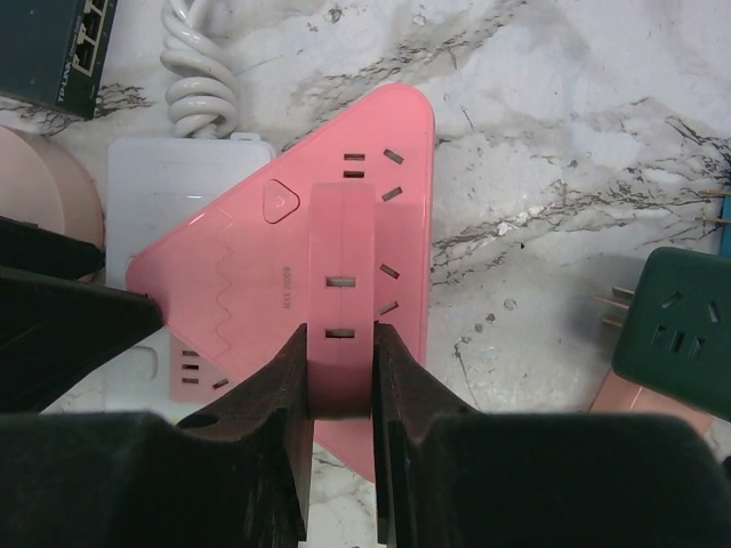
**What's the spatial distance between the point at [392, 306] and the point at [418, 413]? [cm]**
approximately 8.8 cm

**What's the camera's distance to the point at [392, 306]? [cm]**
approximately 16.3 cm

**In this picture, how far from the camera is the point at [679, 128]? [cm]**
approximately 21.2 cm

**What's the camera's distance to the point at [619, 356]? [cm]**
approximately 17.9 cm

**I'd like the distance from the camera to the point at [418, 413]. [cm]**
approximately 7.6 cm

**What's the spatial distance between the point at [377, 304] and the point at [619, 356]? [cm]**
approximately 10.2 cm

